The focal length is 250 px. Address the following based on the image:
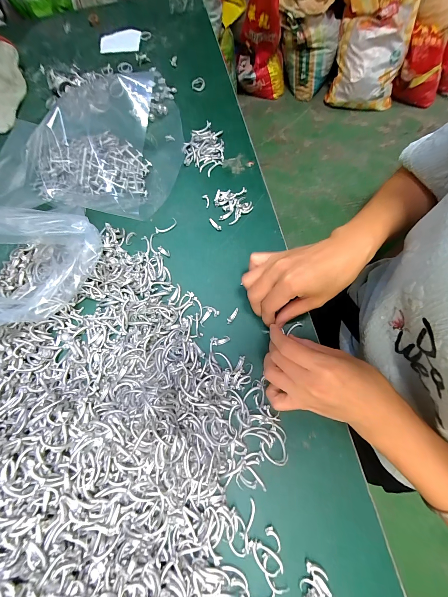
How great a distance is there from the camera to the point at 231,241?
1.087 feet

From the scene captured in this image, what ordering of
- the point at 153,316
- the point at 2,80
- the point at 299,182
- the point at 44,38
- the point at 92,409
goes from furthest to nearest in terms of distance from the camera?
the point at 299,182 > the point at 44,38 > the point at 2,80 > the point at 153,316 > the point at 92,409

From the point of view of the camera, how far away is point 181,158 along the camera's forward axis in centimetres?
37.0

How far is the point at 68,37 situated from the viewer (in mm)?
470

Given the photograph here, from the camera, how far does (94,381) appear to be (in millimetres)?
270

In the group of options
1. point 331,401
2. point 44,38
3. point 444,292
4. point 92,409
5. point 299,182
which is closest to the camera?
point 444,292

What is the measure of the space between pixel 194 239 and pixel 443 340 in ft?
0.899

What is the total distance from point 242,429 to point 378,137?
1756mm

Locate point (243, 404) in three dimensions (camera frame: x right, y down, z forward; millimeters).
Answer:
(21, 113, 264)

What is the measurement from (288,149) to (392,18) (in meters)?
0.671

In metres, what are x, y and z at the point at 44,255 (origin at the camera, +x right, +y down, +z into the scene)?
(-0.227, -0.055, 0.314)

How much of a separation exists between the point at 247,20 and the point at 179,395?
5.429 feet

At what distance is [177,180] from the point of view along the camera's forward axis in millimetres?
353

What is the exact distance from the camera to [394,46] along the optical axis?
1188 mm

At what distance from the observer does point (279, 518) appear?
0.237 meters

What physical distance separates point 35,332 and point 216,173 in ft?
1.032

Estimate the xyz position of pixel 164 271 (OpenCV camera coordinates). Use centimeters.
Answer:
(-7.6, -3.4, 31.7)

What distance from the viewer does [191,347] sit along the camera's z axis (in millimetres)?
282

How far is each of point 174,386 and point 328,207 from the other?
4.193 ft

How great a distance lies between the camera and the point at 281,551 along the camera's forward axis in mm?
229

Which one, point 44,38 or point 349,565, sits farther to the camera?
point 44,38

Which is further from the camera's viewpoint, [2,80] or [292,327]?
[2,80]

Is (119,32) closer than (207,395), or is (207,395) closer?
(207,395)
